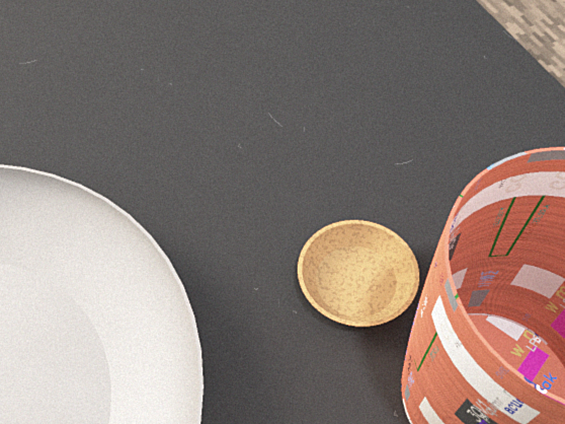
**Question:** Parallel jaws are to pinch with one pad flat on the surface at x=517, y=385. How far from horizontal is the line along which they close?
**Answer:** 1°

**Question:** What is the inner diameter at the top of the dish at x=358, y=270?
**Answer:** 56 mm

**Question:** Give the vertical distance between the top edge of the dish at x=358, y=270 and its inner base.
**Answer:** 10 mm

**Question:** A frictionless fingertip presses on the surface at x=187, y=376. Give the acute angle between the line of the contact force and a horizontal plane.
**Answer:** 50°

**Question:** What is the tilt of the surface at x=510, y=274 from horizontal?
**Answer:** 86°

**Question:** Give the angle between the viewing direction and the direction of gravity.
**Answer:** 35°

